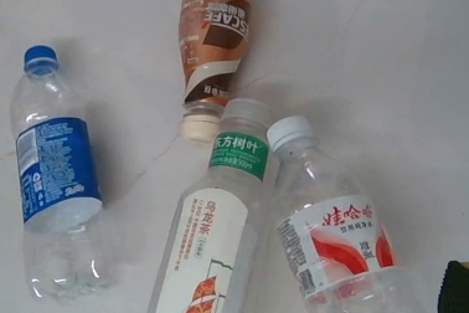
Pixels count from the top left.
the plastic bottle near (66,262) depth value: 34 cm
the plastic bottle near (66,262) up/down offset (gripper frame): down 17 cm
